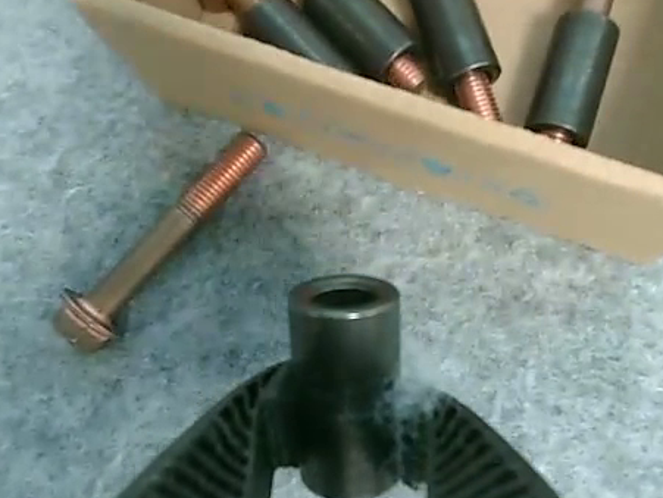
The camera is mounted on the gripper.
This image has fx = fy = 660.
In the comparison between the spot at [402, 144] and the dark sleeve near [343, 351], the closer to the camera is the dark sleeve near [343, 351].
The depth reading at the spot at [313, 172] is 7.6 inches.
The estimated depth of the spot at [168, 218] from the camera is 7.4 inches.
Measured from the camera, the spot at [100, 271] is 7.7 inches away.
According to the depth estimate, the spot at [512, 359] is 6.8 inches from the camera.
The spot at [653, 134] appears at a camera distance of 6.9 inches.
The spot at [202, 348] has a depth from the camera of 7.4 inches.
